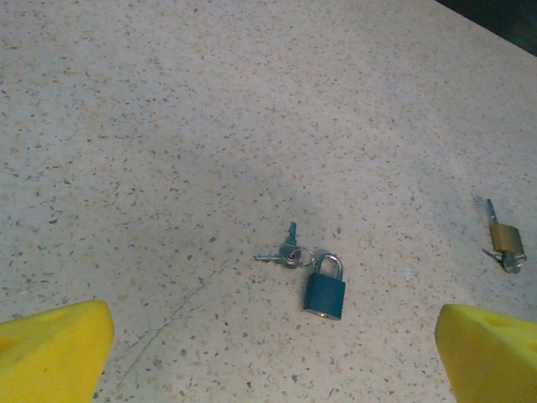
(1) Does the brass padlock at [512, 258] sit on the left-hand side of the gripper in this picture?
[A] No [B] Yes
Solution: [A] No
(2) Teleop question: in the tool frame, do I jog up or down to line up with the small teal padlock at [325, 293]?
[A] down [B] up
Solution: [A] down
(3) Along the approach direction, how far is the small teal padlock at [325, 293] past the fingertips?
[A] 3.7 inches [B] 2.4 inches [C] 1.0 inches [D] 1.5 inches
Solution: [A] 3.7 inches
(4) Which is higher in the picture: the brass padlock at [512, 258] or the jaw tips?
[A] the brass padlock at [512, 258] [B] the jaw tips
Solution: [A] the brass padlock at [512, 258]
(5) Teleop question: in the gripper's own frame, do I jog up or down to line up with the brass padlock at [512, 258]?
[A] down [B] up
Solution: [A] down
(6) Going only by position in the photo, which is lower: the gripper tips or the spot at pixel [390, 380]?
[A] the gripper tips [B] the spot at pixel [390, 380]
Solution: [B] the spot at pixel [390, 380]
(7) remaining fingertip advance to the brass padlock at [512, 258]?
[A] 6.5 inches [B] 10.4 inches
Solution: [A] 6.5 inches
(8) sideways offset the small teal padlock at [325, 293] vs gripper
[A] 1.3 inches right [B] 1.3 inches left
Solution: [A] 1.3 inches right
